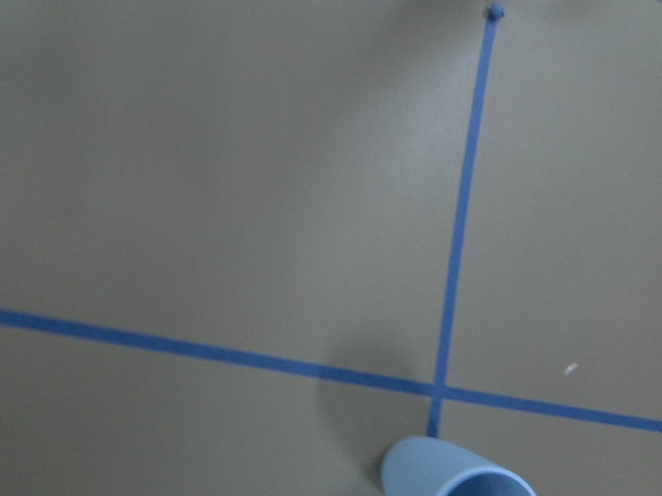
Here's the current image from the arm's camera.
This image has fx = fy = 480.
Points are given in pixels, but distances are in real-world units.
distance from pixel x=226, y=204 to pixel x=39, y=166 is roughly 128 mm
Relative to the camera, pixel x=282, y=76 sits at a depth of 376 mm.
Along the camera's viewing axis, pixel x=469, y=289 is 399 mm out.
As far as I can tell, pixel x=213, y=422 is 344 mm from the camera.
